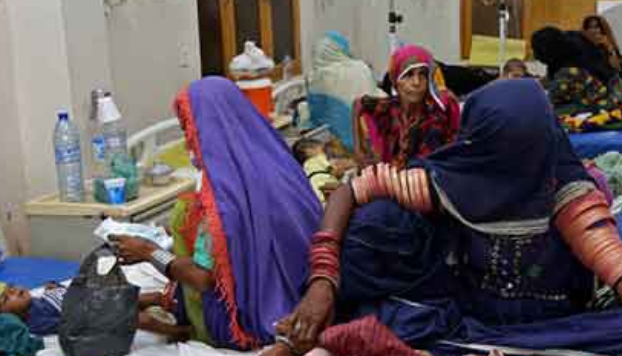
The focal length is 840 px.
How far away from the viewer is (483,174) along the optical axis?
2.22 metres

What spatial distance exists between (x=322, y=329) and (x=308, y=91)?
3486 millimetres

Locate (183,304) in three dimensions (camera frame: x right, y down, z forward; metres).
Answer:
(-0.38, 0.38, 2.52)

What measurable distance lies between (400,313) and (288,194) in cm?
49

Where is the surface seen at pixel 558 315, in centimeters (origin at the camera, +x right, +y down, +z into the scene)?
(67, 37, 221)

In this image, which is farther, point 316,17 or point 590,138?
point 316,17

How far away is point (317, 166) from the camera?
4057 mm

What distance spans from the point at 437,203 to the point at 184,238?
29.0 inches

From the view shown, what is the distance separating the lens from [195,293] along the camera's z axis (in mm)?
2428

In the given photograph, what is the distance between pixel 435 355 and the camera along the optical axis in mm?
2153

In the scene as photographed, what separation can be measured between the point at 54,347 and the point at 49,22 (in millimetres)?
1527

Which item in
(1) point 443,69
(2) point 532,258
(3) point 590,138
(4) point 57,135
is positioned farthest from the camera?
(1) point 443,69

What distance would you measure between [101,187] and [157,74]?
126cm

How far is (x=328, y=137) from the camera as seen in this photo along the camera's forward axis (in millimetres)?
4758

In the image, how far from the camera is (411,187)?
7.68 feet

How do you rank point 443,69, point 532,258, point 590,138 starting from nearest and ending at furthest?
1. point 532,258
2. point 590,138
3. point 443,69

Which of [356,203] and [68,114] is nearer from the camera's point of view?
[356,203]

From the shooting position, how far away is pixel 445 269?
234cm

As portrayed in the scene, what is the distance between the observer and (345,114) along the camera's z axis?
5.21 m

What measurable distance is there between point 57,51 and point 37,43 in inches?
3.8

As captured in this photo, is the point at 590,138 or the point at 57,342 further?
the point at 590,138

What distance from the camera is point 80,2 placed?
350 centimetres

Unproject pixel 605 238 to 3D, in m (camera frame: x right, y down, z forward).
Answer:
(0.77, 0.16, 2.14)
